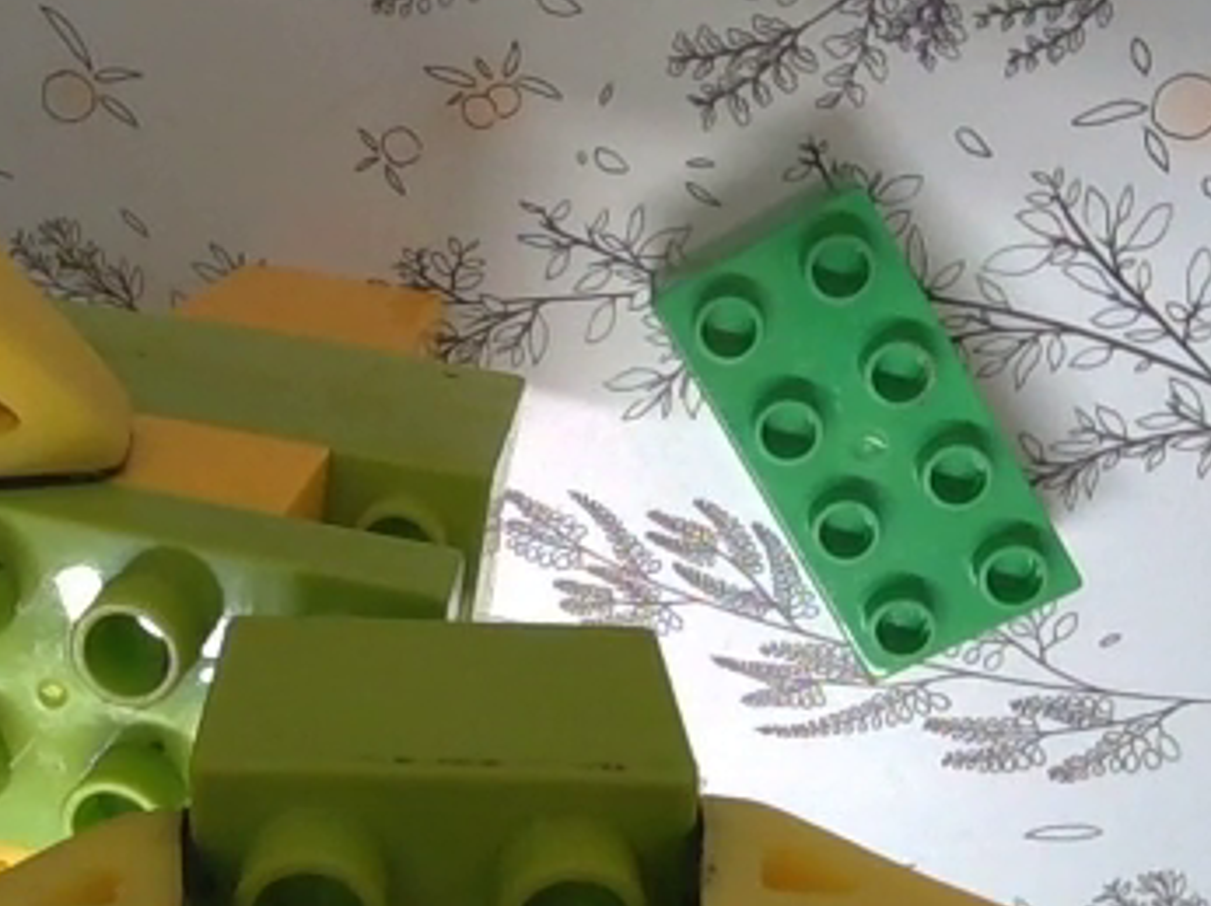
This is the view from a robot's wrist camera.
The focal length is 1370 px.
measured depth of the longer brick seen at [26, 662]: 11.1 centimeters.
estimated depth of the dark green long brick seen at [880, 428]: 18.2 centimeters.
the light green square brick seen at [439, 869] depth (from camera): 8.4 centimeters.
